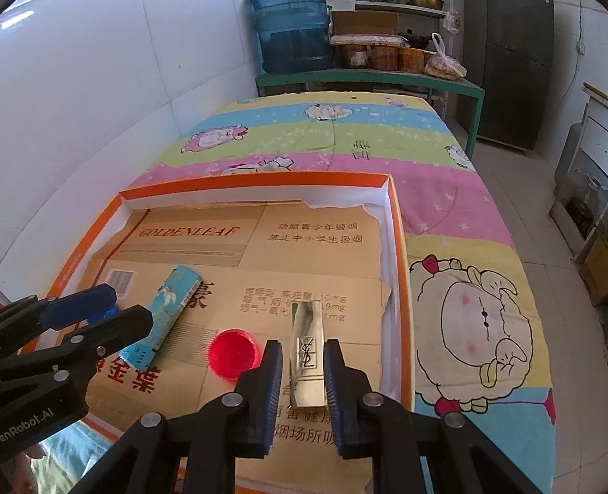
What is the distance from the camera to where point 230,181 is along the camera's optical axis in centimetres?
24.3

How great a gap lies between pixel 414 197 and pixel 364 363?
0.175 meters

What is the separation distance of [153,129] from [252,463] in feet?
1.699

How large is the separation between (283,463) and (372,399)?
3.07 inches

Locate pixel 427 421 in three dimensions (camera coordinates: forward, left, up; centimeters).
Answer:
(6.1, -3.7, -5.1)

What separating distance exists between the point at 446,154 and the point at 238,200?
27.2 centimetres

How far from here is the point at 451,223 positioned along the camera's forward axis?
217 mm

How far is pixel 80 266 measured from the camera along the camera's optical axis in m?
0.209

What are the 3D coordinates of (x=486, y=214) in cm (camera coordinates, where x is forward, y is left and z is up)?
(22.4, -18.2, 3.8)

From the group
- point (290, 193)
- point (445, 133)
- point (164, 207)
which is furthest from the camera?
point (445, 133)

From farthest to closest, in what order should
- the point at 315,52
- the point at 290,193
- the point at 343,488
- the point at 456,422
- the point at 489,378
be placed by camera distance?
the point at 315,52, the point at 290,193, the point at 489,378, the point at 343,488, the point at 456,422

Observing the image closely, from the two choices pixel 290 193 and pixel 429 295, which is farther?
pixel 290 193

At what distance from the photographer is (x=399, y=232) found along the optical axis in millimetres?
165

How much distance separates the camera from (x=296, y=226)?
222 mm

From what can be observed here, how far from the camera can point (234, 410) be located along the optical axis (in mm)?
66

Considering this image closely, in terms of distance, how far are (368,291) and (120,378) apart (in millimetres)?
185

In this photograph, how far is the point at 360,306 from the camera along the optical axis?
0.533 ft

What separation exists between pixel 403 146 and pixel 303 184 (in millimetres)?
182

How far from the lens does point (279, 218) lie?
233 mm

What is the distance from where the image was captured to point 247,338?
14.4 cm

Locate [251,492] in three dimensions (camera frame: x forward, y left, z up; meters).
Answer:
(0.079, 0.024, -0.105)

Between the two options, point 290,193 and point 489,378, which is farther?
point 290,193

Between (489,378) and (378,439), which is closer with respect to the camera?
(378,439)
